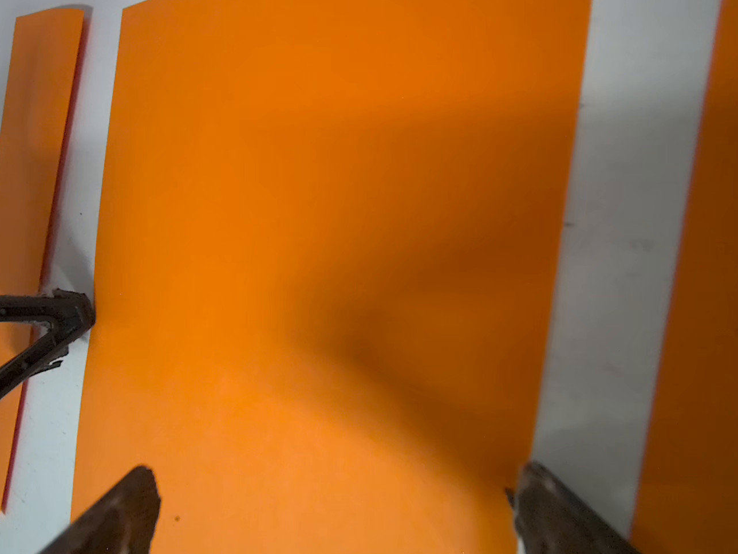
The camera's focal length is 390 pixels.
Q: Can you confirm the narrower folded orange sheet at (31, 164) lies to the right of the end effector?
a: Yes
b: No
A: b
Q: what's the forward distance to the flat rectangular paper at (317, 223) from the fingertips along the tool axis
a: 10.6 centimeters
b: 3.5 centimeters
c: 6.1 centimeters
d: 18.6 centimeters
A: c
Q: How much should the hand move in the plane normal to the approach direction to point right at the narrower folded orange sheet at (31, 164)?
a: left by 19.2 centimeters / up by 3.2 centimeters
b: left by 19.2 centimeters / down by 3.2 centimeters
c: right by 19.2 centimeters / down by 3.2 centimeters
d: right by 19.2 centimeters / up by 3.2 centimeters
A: a
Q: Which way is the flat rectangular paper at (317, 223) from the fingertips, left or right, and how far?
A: left by 0.6 centimeters
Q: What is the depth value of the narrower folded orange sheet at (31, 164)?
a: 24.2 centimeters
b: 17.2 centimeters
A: a
